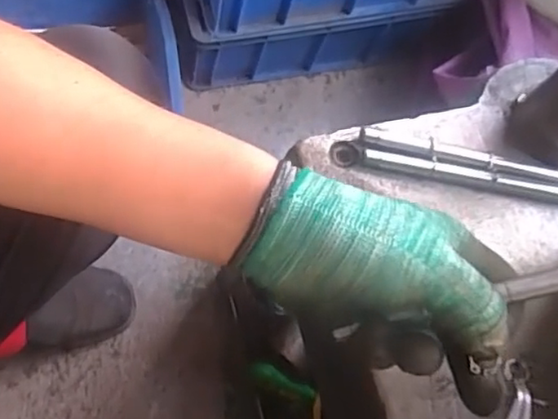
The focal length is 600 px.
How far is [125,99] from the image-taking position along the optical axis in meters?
0.320

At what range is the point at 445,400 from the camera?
41.0 centimetres

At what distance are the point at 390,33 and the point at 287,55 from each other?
16.2 centimetres

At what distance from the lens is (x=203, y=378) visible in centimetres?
79.4

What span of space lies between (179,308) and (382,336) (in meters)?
0.540

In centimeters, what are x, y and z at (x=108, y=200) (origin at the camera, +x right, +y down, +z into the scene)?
(-9.4, -0.5, 31.3)

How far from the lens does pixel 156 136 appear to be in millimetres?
311

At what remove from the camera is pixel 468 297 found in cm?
29.4

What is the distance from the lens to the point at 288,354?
76.7 cm

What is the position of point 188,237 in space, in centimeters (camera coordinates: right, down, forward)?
(-5.1, 1.5, 32.0)

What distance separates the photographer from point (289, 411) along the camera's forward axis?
2.607 ft

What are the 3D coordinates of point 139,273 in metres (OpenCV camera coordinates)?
(-0.198, 0.089, 0.820)

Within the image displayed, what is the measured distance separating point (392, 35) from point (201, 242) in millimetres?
727

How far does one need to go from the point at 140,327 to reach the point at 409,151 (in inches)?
19.57

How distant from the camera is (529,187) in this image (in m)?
0.454

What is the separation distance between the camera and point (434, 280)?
29.4 cm

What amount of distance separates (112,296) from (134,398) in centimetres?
13.2
